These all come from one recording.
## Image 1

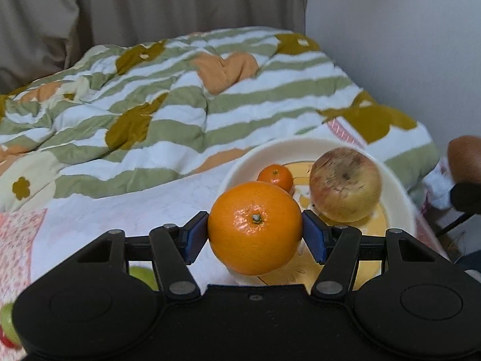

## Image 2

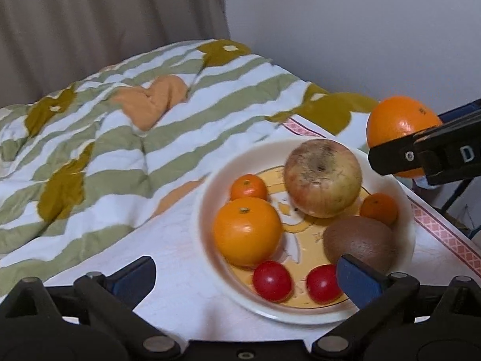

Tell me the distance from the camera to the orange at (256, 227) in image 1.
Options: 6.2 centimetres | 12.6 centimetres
12.6 centimetres
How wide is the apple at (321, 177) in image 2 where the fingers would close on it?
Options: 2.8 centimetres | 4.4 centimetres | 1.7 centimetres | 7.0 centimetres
7.0 centimetres
